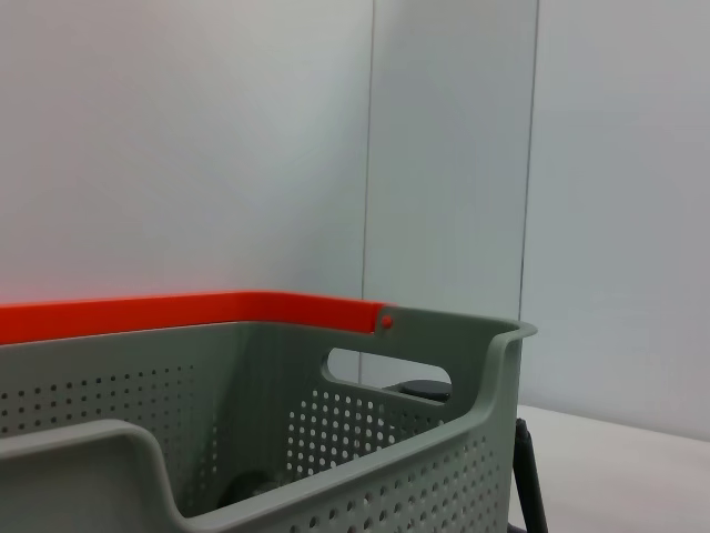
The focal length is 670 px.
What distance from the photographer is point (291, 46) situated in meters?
0.59

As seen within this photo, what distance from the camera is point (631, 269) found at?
0.88m

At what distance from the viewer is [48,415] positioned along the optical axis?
0.42 m

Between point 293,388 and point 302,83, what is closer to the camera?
point 293,388

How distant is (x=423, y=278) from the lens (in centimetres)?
77.2

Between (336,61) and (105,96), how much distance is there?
0.24 metres

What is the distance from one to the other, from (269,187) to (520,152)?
0.49 m

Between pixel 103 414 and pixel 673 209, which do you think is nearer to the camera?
pixel 103 414

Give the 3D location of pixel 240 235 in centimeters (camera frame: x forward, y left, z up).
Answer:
(55.5, 8.9, 2.9)

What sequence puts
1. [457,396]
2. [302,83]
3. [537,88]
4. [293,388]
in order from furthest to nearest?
[537,88] > [302,83] > [293,388] > [457,396]

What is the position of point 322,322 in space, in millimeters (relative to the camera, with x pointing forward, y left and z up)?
(512, 20, -39)

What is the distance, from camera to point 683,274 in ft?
2.77

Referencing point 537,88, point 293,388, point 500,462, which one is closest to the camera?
point 500,462

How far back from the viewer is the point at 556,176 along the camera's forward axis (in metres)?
0.94

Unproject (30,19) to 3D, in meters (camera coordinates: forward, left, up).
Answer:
(0.414, 0.193, 0.153)

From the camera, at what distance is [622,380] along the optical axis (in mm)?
895

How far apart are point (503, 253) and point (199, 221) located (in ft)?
1.69

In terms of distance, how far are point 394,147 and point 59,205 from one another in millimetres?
371

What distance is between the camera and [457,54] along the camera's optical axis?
795 millimetres

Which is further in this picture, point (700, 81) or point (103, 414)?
point (700, 81)

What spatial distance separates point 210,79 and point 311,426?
0.910ft

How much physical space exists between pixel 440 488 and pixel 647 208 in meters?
0.67

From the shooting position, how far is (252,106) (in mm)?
556
